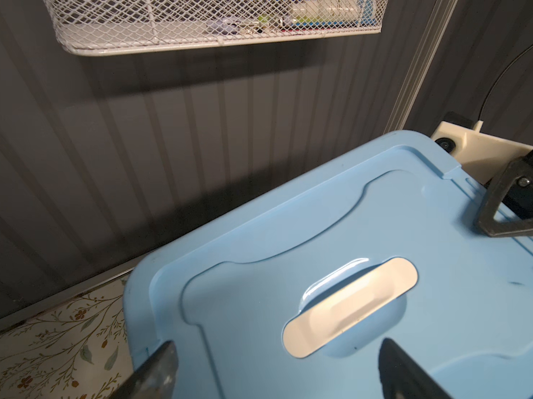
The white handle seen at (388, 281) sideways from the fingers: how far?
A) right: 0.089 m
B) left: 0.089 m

A

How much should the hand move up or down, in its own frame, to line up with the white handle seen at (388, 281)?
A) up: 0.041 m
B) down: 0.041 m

B

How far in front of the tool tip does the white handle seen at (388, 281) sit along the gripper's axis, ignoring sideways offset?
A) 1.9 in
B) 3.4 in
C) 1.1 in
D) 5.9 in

B

